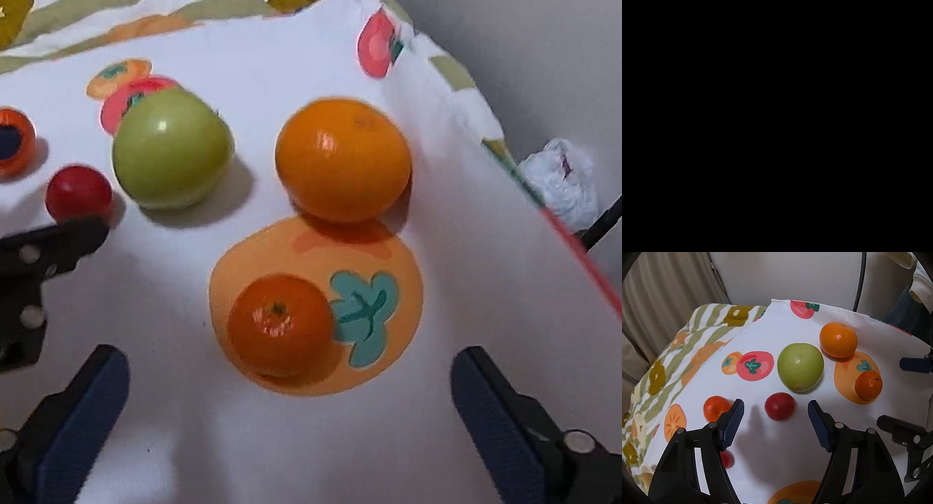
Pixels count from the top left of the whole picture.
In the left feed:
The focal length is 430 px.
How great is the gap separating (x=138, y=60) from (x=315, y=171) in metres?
0.19

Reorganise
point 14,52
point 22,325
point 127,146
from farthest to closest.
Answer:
1. point 14,52
2. point 127,146
3. point 22,325

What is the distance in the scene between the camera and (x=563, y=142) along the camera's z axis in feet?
1.99

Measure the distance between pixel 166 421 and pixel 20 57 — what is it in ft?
2.48

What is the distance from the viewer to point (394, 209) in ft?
0.66

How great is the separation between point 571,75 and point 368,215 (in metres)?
0.60

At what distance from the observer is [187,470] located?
13.6 centimetres

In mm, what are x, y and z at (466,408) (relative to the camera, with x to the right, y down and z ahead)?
(40, 40, 100)

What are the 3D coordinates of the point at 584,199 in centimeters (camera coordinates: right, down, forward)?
(42.4, -7.5, 56.4)

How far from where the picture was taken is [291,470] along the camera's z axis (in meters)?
0.14

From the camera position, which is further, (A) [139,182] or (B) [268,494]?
(A) [139,182]

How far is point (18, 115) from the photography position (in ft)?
0.64

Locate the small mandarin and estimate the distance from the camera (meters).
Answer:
(279, 326), 0.140 meters

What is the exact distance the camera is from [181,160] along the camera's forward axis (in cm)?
16.6

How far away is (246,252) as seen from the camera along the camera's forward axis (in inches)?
7.39

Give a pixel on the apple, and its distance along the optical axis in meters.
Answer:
(171, 145), 0.165 meters

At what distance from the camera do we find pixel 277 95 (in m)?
0.25

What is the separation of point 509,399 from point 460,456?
7.4 cm

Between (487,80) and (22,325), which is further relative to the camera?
(487,80)
